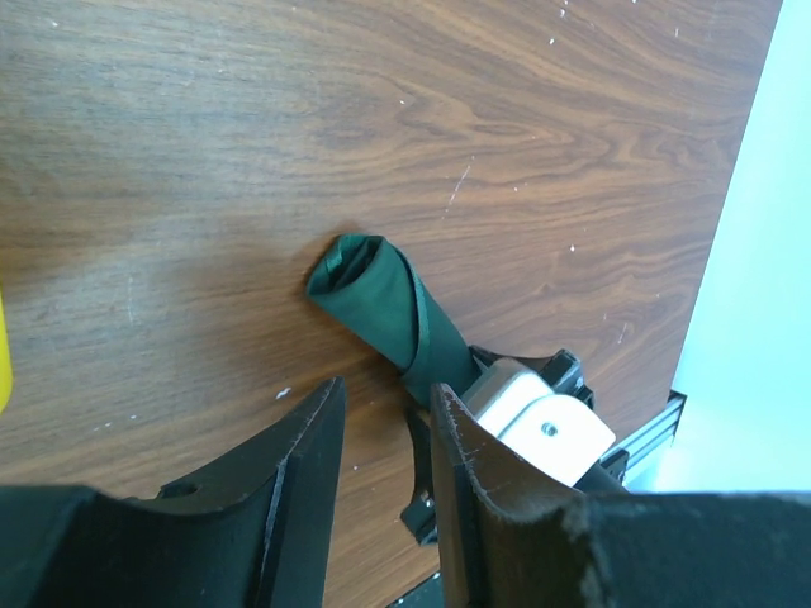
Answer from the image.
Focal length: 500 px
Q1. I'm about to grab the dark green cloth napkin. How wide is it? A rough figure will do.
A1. 0.04 m

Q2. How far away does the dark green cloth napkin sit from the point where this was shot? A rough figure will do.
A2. 0.25 m

